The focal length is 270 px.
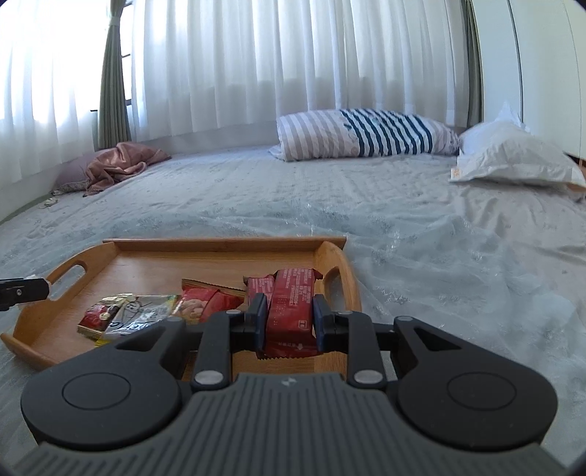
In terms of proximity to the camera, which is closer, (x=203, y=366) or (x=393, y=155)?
(x=203, y=366)

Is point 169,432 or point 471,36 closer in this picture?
point 169,432

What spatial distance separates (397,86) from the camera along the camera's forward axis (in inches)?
53.26

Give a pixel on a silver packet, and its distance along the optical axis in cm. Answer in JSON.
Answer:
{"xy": [147, 311], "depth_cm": 21.5}

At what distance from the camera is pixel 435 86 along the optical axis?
4.324ft

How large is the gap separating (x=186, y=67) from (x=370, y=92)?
1.099 m

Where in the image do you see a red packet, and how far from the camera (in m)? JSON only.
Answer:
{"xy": [212, 300], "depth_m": 0.208}

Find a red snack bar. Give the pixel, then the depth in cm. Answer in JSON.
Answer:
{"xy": [291, 308], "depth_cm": 13.0}

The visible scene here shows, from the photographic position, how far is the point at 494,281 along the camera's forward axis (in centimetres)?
24.9

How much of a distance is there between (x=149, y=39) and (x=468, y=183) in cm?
185.1

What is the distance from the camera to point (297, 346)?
0.115 metres

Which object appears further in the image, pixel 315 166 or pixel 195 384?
pixel 315 166

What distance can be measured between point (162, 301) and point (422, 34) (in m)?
1.833

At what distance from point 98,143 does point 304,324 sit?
67.09 inches

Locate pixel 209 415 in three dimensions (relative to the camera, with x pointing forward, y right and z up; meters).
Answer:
(0.043, -0.016, -0.036)

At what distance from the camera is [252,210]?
1.545 feet

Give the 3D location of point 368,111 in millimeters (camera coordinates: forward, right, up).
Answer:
(1254, 397, 624)

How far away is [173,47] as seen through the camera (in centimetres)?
125.6

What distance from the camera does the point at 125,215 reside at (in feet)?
1.843

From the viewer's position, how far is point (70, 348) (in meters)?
0.182
